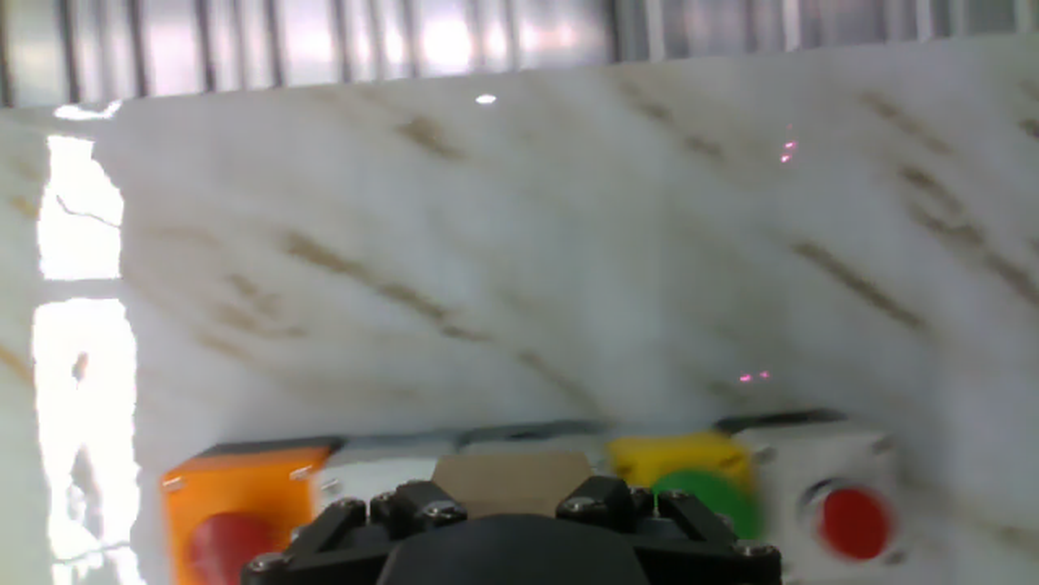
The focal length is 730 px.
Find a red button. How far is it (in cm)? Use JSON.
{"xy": [853, 511], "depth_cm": 33.8}
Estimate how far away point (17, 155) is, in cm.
42.6
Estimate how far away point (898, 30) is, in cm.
43.4
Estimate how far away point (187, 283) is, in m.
0.43
